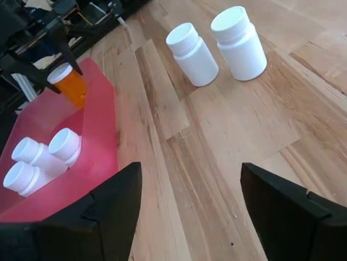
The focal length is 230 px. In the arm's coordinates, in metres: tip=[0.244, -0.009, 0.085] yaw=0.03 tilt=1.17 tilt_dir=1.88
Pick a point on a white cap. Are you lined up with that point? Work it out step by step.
White cap: at (60, 72)
Going straight down, the gripper lands at: (262, 232)
Error right in the image ≈ -0.222 m
Error up in the image ≈ 0.249 m
Image right, in the arm's axes = (cos(yaw), sin(yaw)) = (cos(0.03), sin(0.03)) = (1.000, 0.030)
Image up, in the arm's axes = (-sin(yaw), cos(yaw)) = (-0.030, 1.000)
Move = error right × image right + error up × image up = -0.222 × (1.000, 0.030) + 0.249 × (-0.030, 1.000) = (-0.229, 0.242) m
New position = tip + move = (0.244, -0.009) + (-0.229, 0.242) = (0.015, 0.233) m
Distance to move = √((-0.229)² + 0.242²) = 0.333 m
Lined up (within 0.02 m)? 0.333 ≥ 0.02, so no
